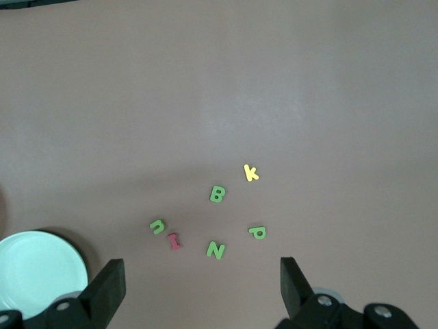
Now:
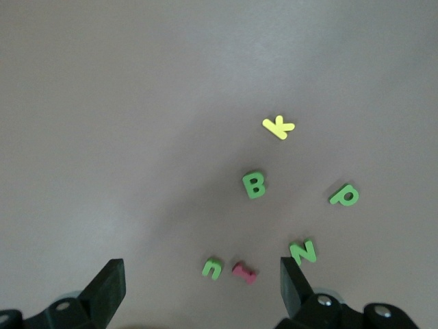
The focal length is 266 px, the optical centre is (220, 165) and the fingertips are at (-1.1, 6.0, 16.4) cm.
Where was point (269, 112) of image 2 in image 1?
[250, 162]
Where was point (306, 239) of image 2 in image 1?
[222, 243]
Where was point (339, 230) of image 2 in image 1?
[243, 250]
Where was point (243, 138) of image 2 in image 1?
[229, 166]
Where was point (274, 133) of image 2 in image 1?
[246, 175]
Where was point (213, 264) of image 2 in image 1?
[161, 223]
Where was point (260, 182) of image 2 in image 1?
[221, 194]
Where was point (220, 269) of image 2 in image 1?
[162, 229]
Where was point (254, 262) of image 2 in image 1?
[184, 239]
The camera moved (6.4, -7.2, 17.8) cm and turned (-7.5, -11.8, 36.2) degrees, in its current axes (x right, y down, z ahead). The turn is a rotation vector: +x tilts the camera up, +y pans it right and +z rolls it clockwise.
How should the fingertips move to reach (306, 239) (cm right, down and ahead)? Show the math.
In image 1: (222, 243)
Lens distortion: small
Without the rotation = (222, 243) rotated by (7.5, 11.8, -36.2) degrees = (309, 178)
Shift in y = 178 - 239 = -61 px
Pixels from centre = 178 - 165 = 13 px
Depth = (focal length × move down - pixels from centre × move ahead) / shift = (266 × (-7.2) - 13 × 17.8) / (-61) = (-1915.2 - 231.4) / (-61) = -2146.6 / (-61) = 35.2 cm
Right of the camera = (x - centre x) × depth / focal length = (306 - 220) × 35.2 / 266 = 11.4 cm
Down from the camera = (y - centre y) × depth / focal length = (239 - 165) × 35.2 / 266 = 9.8 cm
From the fingertips = (right, down, depth) - fingertips = (11.4, 9.8, 35.2) - (-1.1, 6.0, 16.4) = (12.5, 3.8, 18.8) cm
Between the fingers? no
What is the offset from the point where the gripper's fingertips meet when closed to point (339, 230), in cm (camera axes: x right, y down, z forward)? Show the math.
In image 1: (243, 250)
Lens distortion: small
Without the rotation = (243, 250) rotated by (7.5, 11.8, -36.2) degrees = (332, 171)
Shift in y = 171 - 230 = -59 px
Pixels from centre = 171 - 165 = 6 px
Depth = (focal length × move down - pixels from centre × move ahead) / shift = (266 × (-7.2) - 6 × 17.8) / (-59) = (-1915.2 - 106.8) / (-59) = -2022 / (-59) = 34.3 cm
Right of the camera ≈ 15.6 cm
Down from the camera ≈ 8.5 cm
From the fingertips = (right, down, depth) - fingertips = (15.6, 8.5, 34.3) - (-1.1, 6.0, 16.4) = (16.7, 2.5, 17.9) cm
Between the fingers? no
